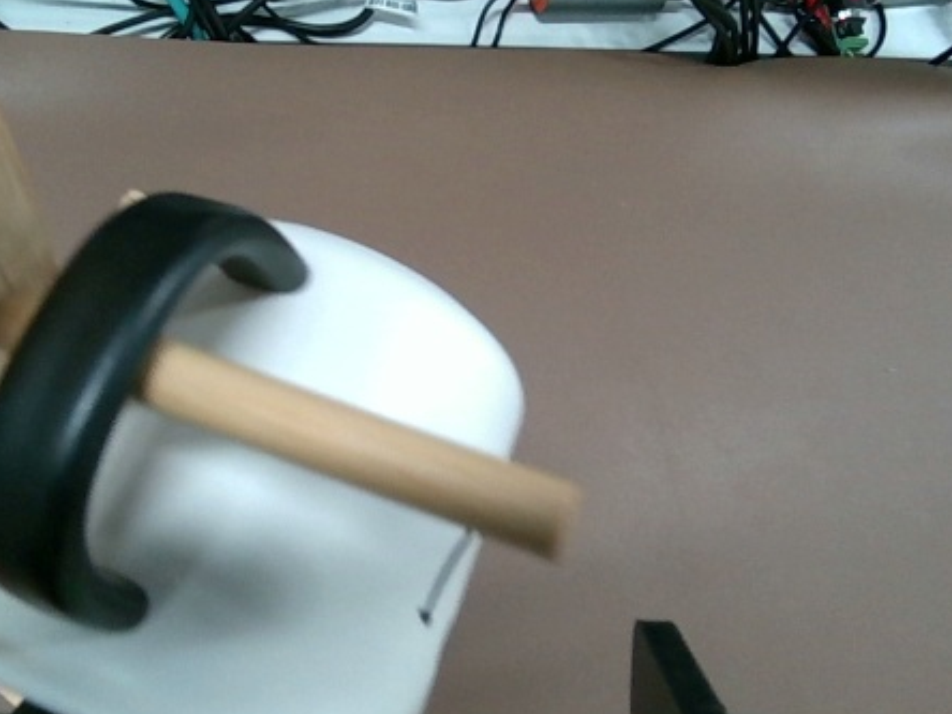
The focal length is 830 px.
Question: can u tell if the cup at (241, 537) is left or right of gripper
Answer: left

